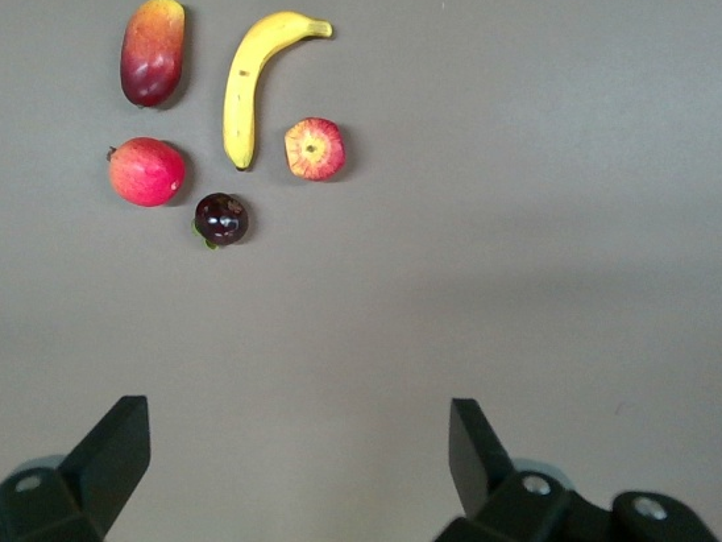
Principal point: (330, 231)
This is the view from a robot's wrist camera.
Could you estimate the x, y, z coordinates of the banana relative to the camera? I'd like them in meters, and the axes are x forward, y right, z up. (0.559, -0.052, 0.222)
